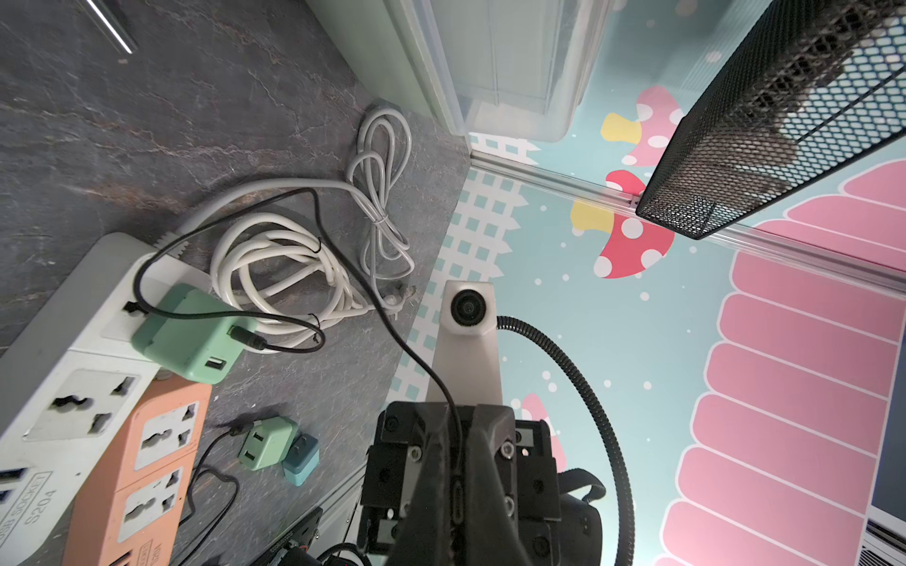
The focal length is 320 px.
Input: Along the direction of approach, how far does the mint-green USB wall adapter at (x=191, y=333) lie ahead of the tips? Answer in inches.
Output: About 3.1 in
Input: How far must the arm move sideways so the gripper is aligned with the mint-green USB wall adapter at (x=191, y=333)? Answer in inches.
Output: Left: 5.7 in
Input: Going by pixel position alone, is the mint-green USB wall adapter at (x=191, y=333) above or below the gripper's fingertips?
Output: Above
